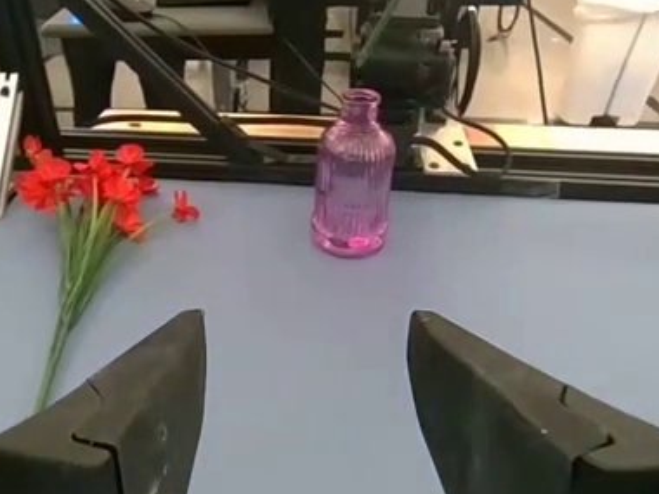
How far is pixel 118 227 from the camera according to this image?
460mm

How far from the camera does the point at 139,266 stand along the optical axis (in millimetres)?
441

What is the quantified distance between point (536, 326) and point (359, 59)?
268mm

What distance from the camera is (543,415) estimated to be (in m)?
0.069

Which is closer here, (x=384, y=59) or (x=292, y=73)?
(x=384, y=59)

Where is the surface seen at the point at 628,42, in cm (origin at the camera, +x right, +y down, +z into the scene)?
(133.5, -92.4, 268.0)

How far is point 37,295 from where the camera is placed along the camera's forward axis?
404mm

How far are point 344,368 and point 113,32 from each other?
0.358m

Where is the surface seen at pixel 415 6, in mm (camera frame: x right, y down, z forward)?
(71, -205, 485)

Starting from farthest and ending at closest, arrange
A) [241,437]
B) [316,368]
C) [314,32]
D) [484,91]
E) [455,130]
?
[484,91] → [314,32] → [455,130] → [316,368] → [241,437]

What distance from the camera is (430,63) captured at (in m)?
0.491

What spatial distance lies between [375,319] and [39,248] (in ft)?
0.946

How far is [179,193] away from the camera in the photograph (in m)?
0.496

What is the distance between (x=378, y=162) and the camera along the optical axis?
1.413 ft

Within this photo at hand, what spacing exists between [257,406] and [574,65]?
9.747ft

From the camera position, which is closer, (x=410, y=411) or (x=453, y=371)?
(x=453, y=371)

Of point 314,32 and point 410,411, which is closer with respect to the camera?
point 410,411

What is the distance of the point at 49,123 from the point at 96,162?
12.4cm

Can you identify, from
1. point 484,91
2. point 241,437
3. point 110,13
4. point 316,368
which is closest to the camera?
point 241,437

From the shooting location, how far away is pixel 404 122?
1.784 ft

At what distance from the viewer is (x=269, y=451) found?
31.1 centimetres

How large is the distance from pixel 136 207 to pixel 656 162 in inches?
20.03

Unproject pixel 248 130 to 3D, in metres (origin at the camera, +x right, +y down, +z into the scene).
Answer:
(-0.095, -0.135, 0.642)
